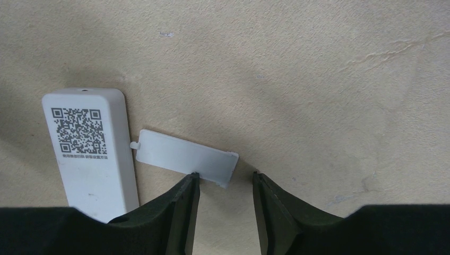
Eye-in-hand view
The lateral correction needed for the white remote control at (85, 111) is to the left.
